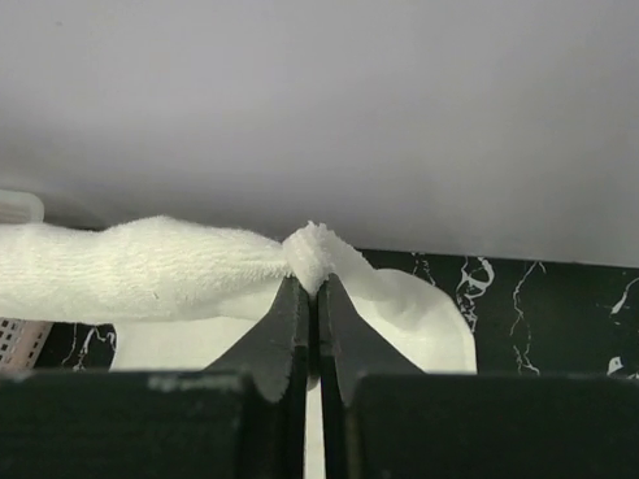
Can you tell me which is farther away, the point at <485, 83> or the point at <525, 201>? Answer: The point at <525, 201>.
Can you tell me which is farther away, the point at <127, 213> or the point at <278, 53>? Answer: The point at <127, 213>.
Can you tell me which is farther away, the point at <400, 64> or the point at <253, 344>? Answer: The point at <400, 64>.
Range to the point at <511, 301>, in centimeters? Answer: 40.6 cm.
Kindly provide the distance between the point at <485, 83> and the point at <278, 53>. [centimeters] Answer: 10.5 cm.
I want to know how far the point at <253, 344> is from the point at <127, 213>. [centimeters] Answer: 49.2 cm.
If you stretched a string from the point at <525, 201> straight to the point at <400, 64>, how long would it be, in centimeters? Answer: 14.8 cm.
